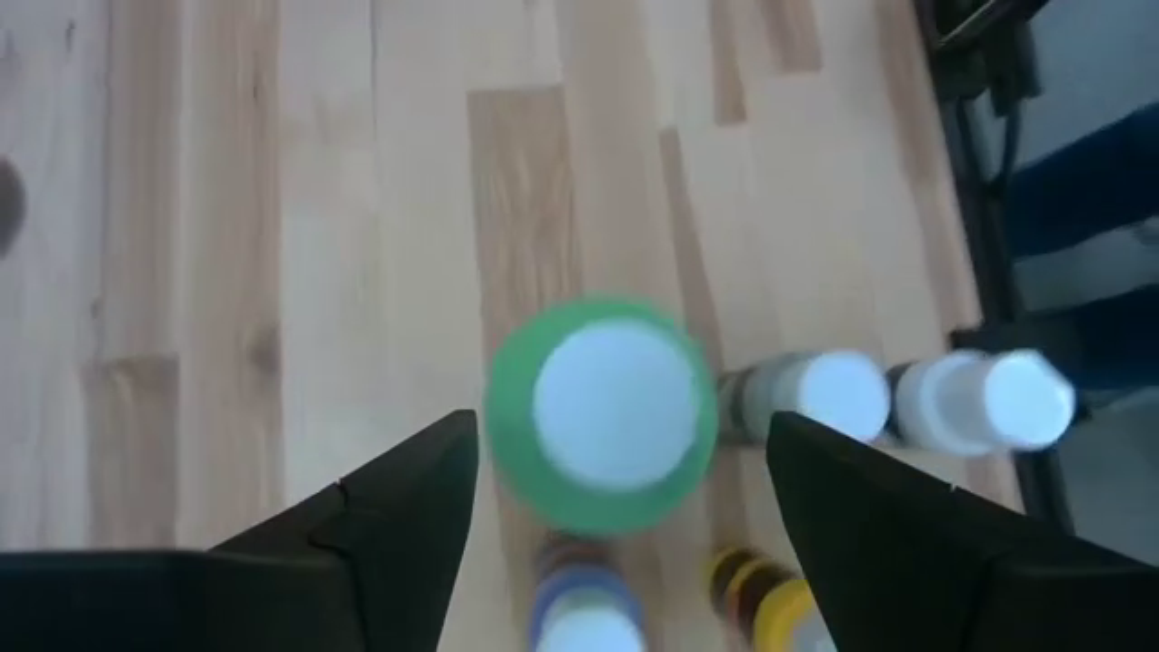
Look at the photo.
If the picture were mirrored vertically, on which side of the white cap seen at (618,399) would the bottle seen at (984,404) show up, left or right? Right.
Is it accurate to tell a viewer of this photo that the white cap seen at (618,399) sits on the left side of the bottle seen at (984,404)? Yes.
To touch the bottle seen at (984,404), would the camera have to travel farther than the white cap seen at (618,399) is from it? Yes.
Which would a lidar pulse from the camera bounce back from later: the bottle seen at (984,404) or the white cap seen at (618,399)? The bottle.
